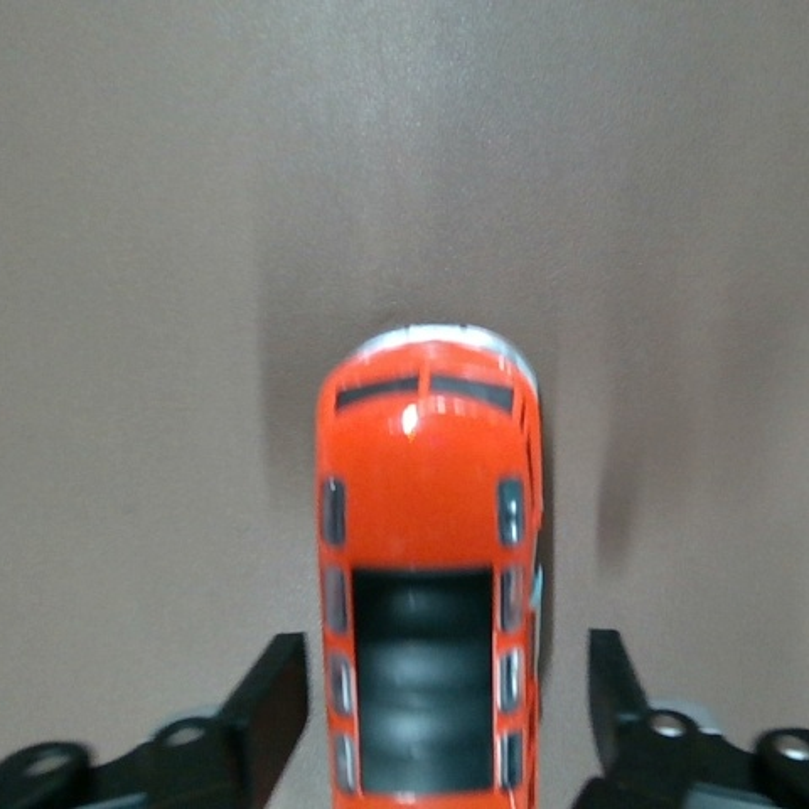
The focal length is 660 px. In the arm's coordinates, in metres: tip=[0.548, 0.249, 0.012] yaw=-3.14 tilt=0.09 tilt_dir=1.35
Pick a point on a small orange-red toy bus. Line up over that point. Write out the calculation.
Small orange-red toy bus: pixel (427, 413)
Going straight down, the gripper lands at: (449, 658)
Error right in the image ≈ -0.002 m
Error up in the image ≈ 0.066 m
Image right, in the arm's axes = (cos(yaw), sin(yaw)) = (cos(-3.14), sin(-3.14)) = (-1.000, -0.002)
Image up, in the arm's axes = (-sin(yaw), cos(yaw)) = (0.002, -1.000)
Move = error right · image right + error up · image up = -0.002 · (-1.000, -0.002) + 0.066 · (0.002, -1.000) = (0.002, -0.066) m
Target = tip + move = (0.548, 0.249) + (0.002, -0.066) = (0.550, 0.183) m
Distance to move = √(0.002² + (-0.066)²) = 0.066 m
Lined up before moving (within 0.02 m)? 0.066 ≥ 0.02, so no
